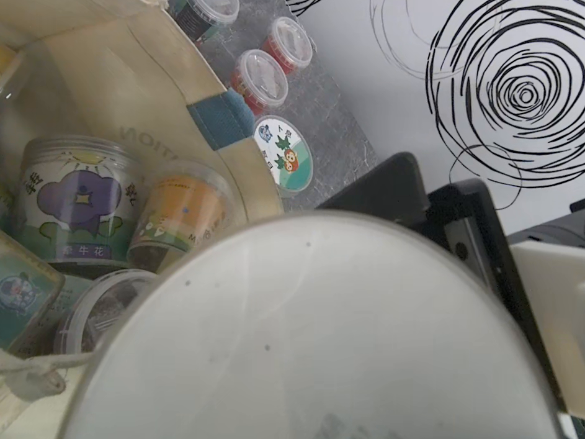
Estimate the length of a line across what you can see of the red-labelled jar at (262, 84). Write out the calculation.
Actual size ≈ 6.7 cm
Opposite edges: (239, 58), (280, 104)
Size in pixels = √((280 - 239)² + (104 - 58)²) = 62 px
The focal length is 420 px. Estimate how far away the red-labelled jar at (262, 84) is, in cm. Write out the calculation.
Depth = focal length × actual size / size in pixels = 420 × 6.7 / 62 = 45.4 cm
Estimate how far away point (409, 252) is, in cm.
7.7
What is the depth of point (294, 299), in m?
0.072
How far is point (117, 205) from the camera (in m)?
0.287
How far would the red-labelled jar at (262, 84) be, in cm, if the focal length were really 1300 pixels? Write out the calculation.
Depth = focal length × actual size / size in pixels = 1300 × 6.7 / 62 = 140.5 cm
